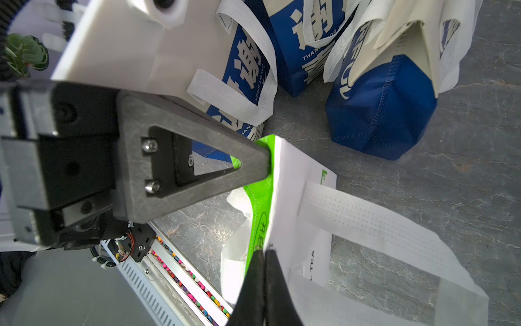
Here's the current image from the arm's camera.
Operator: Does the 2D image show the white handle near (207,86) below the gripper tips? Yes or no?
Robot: No.
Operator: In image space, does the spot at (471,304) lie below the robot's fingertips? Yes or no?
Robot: Yes.
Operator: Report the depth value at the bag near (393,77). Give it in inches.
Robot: 8 inches, roughly.
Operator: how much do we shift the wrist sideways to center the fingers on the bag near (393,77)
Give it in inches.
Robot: Looks like 6 inches right.
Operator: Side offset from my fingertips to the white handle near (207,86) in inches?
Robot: Approximately 2 inches left.
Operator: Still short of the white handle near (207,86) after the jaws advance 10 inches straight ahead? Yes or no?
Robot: no
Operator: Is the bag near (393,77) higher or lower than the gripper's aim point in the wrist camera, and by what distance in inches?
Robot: Approximately 3 inches up.
